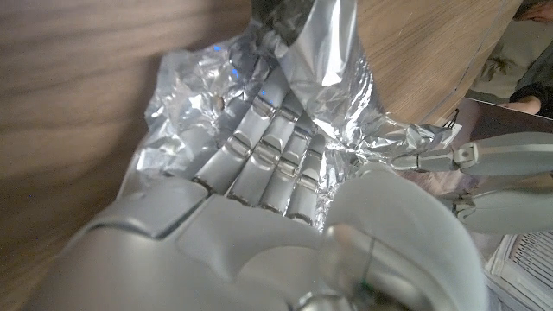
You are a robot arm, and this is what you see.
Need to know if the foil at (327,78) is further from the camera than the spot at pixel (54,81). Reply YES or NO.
YES
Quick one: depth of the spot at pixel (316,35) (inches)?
3.3
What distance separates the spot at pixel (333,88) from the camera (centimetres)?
9.8
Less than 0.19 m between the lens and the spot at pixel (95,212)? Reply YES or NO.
YES
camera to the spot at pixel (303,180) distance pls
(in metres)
0.105
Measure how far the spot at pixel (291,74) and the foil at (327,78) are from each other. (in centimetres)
1.8
